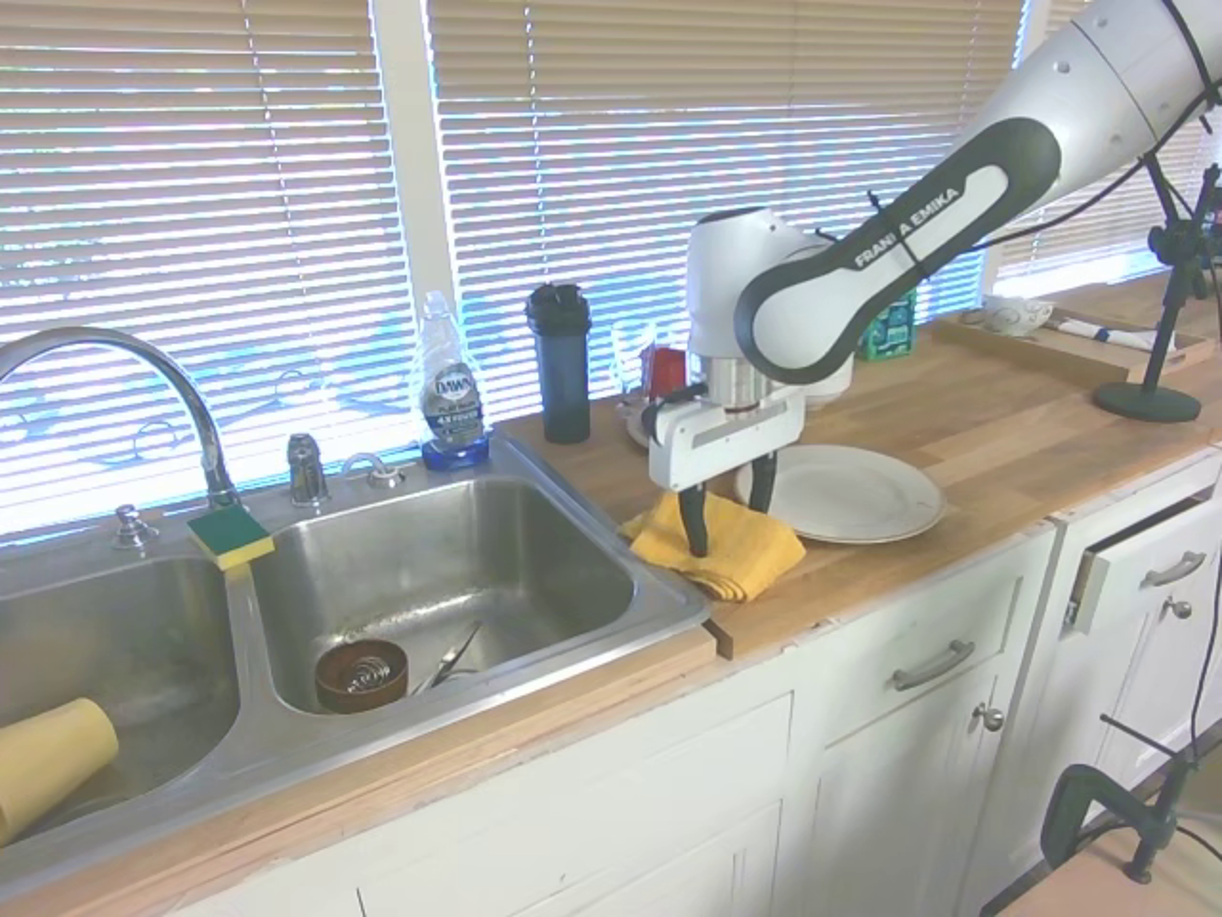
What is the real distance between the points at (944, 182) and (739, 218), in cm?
18.7
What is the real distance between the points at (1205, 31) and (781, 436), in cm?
46.4
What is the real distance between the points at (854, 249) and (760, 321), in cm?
8.7
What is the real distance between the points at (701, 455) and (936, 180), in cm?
32.2
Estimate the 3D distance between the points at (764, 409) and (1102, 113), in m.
0.38
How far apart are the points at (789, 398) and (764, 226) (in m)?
0.20
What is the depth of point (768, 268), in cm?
69.3
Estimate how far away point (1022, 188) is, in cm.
52.4
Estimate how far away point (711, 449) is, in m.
0.76
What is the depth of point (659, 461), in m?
0.74
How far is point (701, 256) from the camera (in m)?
0.70
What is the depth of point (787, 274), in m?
0.59
